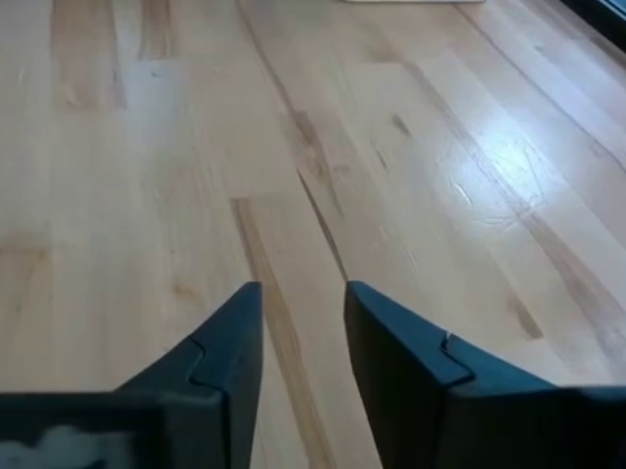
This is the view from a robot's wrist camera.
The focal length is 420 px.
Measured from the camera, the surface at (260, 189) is 9.2 inches away.
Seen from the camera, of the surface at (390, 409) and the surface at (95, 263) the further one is the surface at (95, 263).
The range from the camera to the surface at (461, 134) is 11.7 inches.
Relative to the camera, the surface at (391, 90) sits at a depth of 12.3 inches.
